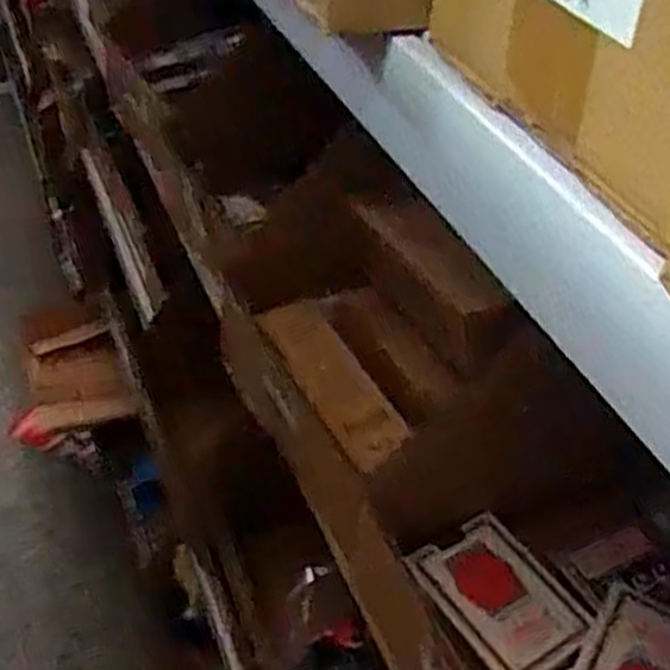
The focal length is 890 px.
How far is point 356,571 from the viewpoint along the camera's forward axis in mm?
499

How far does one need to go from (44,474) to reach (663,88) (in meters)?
1.684

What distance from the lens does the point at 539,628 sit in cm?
45.4

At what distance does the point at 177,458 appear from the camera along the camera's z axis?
1547 millimetres

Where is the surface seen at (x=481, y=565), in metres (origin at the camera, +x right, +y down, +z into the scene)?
(0.078, 0.124, 0.478)

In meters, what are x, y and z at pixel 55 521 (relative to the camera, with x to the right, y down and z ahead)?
(-0.533, 0.356, 1.683)

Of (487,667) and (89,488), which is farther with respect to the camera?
(89,488)

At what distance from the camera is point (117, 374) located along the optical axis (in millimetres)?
1599

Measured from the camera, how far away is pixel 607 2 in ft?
0.794

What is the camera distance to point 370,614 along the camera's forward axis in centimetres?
49.4

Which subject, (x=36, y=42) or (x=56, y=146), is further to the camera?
(x=56, y=146)

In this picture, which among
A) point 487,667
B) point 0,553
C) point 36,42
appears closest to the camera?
point 487,667

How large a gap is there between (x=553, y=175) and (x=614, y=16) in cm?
5.4

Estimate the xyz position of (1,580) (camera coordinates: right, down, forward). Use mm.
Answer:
(-612, 450, 1621)

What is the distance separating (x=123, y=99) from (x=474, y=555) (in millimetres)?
523

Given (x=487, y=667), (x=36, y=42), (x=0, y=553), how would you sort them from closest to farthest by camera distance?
(x=487, y=667), (x=36, y=42), (x=0, y=553)

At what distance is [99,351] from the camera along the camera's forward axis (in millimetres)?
1609

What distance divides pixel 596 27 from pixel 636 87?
2.2cm

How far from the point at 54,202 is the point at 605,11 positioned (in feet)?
5.483

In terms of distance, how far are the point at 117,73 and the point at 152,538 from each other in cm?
100.1

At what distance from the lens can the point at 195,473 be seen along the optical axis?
153.7 centimetres

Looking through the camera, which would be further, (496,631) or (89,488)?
(89,488)

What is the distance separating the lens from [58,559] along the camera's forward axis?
1.645 meters
